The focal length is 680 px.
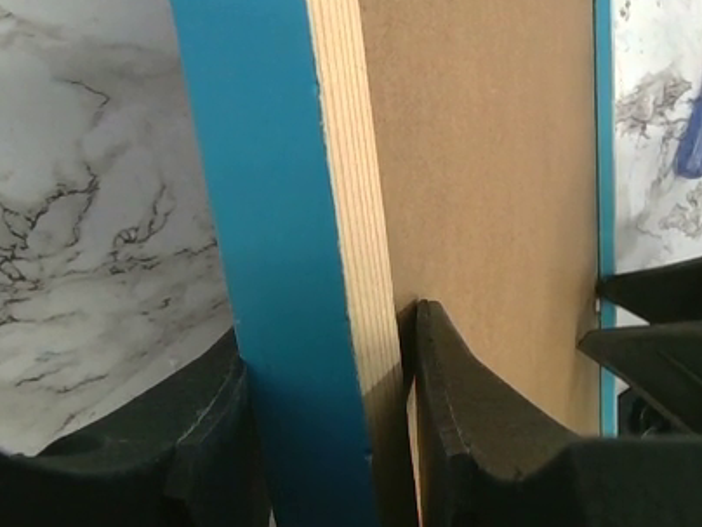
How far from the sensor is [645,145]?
441mm

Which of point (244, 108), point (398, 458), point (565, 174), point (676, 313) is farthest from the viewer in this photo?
point (676, 313)

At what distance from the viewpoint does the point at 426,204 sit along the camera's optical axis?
0.499ft

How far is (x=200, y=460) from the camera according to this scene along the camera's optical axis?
73 millimetres

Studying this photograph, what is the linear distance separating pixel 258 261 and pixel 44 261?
0.15 metres

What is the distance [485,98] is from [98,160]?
12.7cm

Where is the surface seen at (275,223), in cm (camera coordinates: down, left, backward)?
(-0.6, 1.0, -9.5)

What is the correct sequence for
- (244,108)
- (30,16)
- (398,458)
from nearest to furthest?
(244,108) → (398,458) → (30,16)

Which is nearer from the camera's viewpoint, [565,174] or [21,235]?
[21,235]

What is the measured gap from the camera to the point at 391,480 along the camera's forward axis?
11.3 cm

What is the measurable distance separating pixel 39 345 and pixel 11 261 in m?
0.03

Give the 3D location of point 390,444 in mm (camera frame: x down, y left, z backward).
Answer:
(29, -6, -112)

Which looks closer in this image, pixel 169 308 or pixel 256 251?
pixel 256 251

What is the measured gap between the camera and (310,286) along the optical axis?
97 mm

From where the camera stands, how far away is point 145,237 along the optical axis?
242 millimetres

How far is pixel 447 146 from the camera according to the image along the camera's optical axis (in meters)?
0.16

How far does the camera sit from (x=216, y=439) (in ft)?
0.27

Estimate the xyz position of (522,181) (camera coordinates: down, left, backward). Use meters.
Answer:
(-0.028, -0.059, -0.231)

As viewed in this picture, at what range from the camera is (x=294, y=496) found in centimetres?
11.2

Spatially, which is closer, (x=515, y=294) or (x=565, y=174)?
(x=515, y=294)

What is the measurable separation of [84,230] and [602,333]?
0.787 feet
